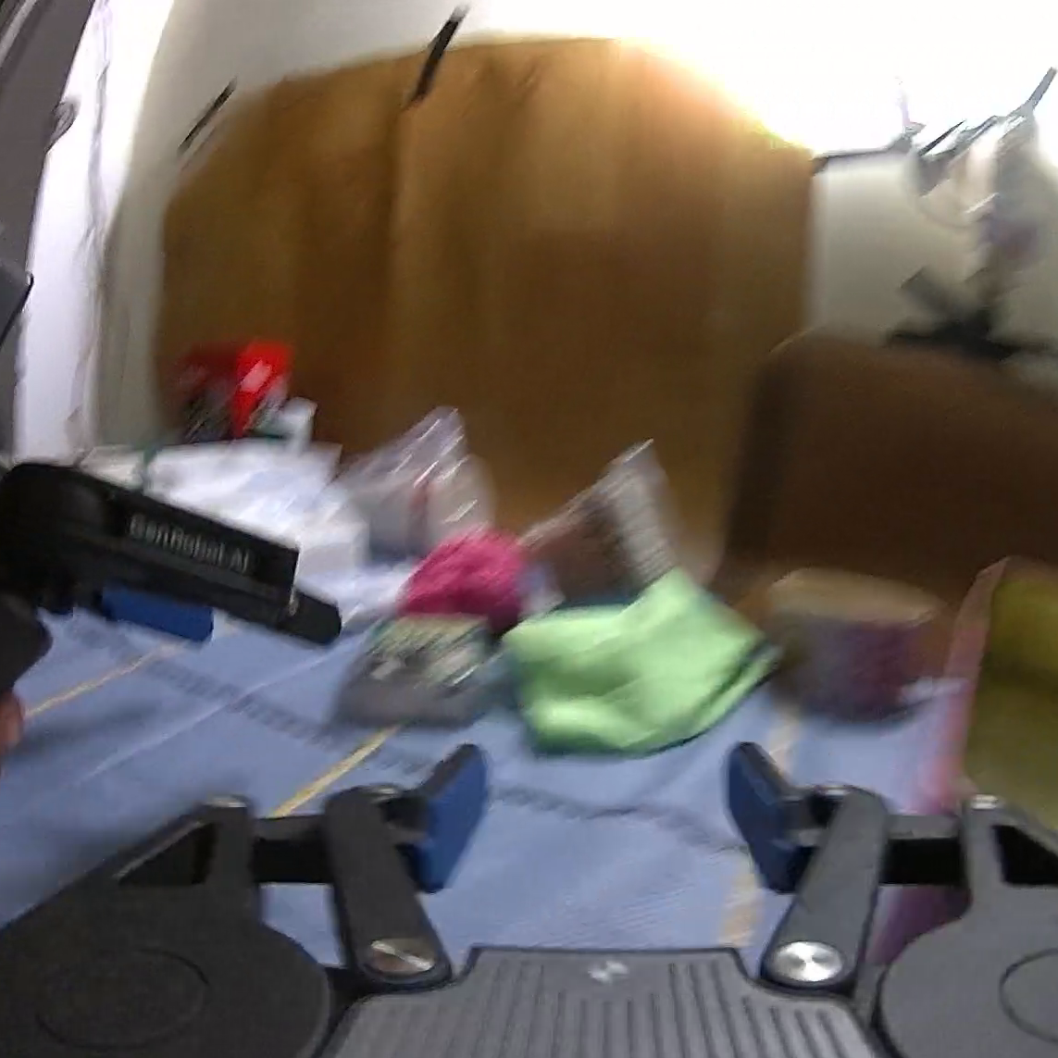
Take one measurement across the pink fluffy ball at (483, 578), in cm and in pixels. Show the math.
Physical size ≈ 5.8 cm
Opposite edges: (418, 565), (529, 588)
Size in the image = √((529 - 418)² + (588 - 565)²) = 113 px
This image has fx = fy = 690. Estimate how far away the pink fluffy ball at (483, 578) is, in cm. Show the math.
Depth = focal length × physical size / size in the image = 690 × 5.8 / 113 = 35.4 cm
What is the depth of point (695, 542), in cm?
54.2
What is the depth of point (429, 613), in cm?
32.2
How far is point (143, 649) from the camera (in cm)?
31.1
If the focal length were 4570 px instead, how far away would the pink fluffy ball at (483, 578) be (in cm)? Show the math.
Depth = focal length × physical size / size in the image = 4570 × 5.8 / 113 = 234.6 cm
